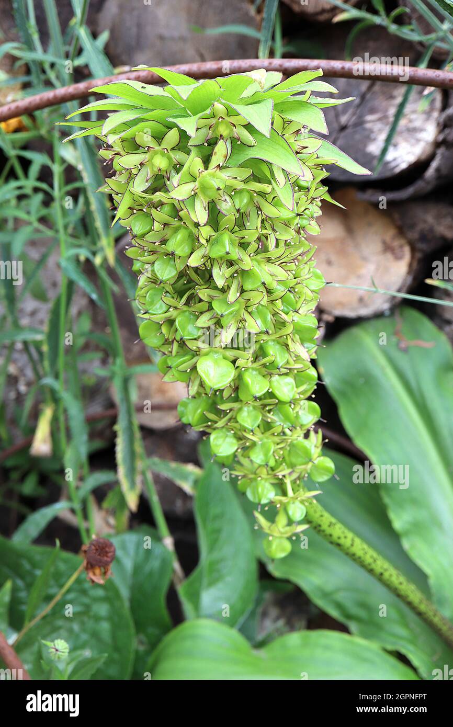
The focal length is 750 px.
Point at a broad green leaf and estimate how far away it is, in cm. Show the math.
Position in the image: (271, 660)
Edges: (156, 651), (411, 669)
Apparent size = √((411 - 156)² + (669 - 651)²) = 256 px
Actual size ≈ 11.0 cm
Depth = focal length × actual size / apparent size = 750 × 11.0 / 256 = 32.2 cm
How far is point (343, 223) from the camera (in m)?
0.443
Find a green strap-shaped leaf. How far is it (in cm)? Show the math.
Position in the image: (220, 554)
Edges: (217, 465), (222, 619)
Apparent size = √((222 - 217)² + (619 - 465)²) = 154 px
Actual size ≈ 7.8 cm
Depth = focal length × actual size / apparent size = 750 × 7.8 / 154 = 38.0 cm
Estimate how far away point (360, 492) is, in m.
0.416
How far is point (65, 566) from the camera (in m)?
0.345
